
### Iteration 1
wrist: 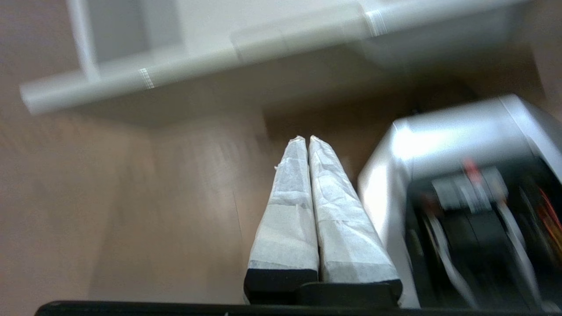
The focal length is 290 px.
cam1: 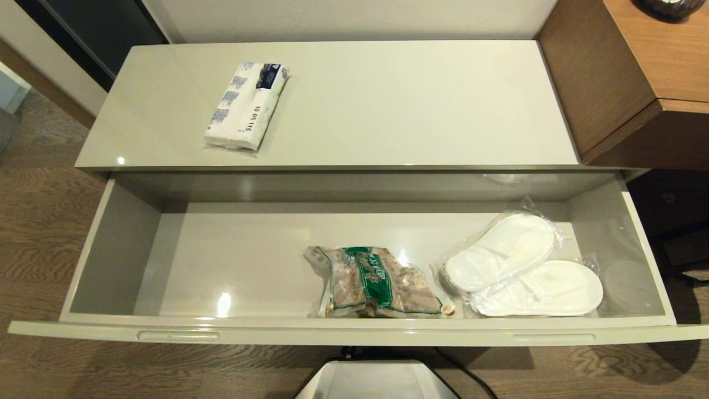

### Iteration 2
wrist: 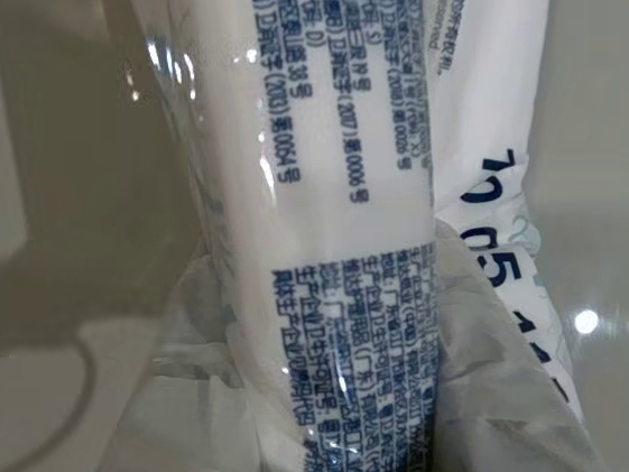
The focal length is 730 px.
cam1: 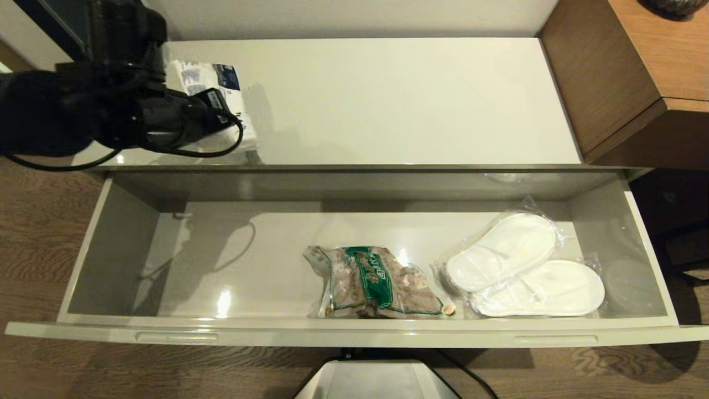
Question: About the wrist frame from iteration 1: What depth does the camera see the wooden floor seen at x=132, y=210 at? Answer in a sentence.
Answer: Relative to the camera, the wooden floor seen at x=132, y=210 sits at a depth of 34.9 in.

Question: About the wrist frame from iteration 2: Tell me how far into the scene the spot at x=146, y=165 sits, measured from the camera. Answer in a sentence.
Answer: Relative to the camera, the spot at x=146, y=165 sits at a depth of 15.1 in.

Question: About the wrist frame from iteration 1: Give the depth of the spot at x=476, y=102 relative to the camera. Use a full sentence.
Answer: The camera's distance to the spot at x=476, y=102 comes out to 31.5 in.

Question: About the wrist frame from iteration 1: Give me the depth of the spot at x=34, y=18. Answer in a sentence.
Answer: From where the picture was taken, the spot at x=34, y=18 is about 38.5 in away.

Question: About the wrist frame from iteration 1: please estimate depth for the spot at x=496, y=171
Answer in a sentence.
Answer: As far as I can tell, the spot at x=496, y=171 is 21.9 in from the camera.

